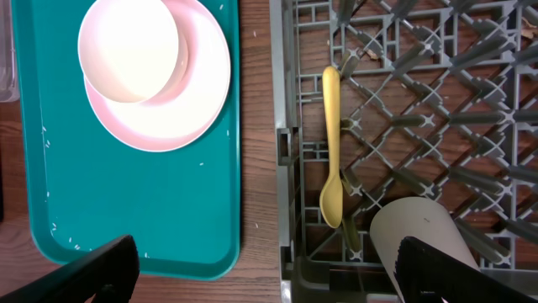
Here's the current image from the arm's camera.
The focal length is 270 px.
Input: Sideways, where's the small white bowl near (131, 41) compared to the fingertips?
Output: left 16.7 centimeters
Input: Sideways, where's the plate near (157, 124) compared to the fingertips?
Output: left 13.6 centimeters
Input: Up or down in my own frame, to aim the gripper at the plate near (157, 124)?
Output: down
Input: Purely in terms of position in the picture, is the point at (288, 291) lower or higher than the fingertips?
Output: lower
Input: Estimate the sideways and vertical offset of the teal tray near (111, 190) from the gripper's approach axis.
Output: left 20.8 centimeters, then down 12.8 centimeters
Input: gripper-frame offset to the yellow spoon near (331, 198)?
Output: right 6.1 centimeters, then down 7.8 centimeters, then forward 14.6 centimeters
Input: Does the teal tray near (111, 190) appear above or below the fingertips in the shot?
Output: above
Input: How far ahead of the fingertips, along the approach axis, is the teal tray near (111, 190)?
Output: 23.3 centimeters
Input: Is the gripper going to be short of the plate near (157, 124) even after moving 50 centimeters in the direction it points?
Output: no
